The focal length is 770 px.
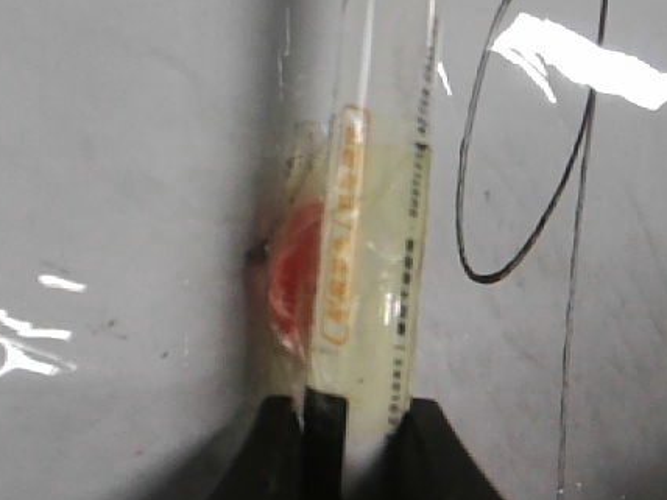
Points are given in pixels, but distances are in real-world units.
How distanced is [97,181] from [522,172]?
0.09 meters

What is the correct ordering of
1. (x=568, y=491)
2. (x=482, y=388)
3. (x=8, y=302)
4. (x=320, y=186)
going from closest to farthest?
(x=8, y=302)
(x=320, y=186)
(x=482, y=388)
(x=568, y=491)

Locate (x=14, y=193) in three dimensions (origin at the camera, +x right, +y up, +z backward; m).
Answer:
(-0.040, 0.007, -0.097)

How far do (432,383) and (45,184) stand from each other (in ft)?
0.27

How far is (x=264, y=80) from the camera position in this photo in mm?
118

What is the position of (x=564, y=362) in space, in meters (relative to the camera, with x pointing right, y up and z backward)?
(0.052, -0.025, -0.174)

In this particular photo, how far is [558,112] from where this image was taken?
16.9 centimetres

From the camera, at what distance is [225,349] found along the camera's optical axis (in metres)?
0.12

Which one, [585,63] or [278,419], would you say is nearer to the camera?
[278,419]

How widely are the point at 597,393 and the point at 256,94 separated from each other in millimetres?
115

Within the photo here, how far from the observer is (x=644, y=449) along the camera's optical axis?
0.651ft

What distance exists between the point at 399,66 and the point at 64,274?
51 mm

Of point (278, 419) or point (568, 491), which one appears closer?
point (278, 419)

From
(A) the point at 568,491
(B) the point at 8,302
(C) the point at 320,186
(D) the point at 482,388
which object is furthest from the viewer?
(A) the point at 568,491

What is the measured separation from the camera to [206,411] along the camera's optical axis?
11.4 centimetres

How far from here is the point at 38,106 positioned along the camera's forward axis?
98 millimetres

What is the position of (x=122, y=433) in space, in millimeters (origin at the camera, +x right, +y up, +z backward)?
(-29, -25, -106)

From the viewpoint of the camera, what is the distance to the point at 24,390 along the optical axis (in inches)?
3.88

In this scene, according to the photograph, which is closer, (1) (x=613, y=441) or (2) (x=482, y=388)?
(2) (x=482, y=388)

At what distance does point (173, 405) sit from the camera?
111 millimetres

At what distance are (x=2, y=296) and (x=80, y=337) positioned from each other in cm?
1.1

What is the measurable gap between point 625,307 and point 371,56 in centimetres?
11.8

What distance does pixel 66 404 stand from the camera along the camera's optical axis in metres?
0.10
